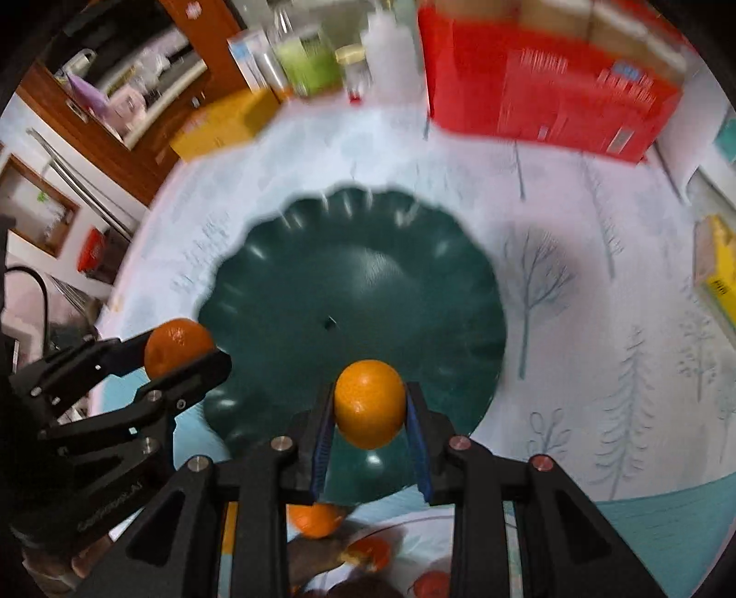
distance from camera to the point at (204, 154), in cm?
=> Its depth is about 35.1 cm.
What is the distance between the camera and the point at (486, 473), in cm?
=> The depth is 6.0 cm.
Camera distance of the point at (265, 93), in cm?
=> I'd estimate 30.4 cm.
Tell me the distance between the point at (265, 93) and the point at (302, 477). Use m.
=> ~0.471 m
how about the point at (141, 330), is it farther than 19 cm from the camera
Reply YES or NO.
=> YES
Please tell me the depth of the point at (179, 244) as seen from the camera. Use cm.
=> Roughly 29.3 cm from the viewpoint.
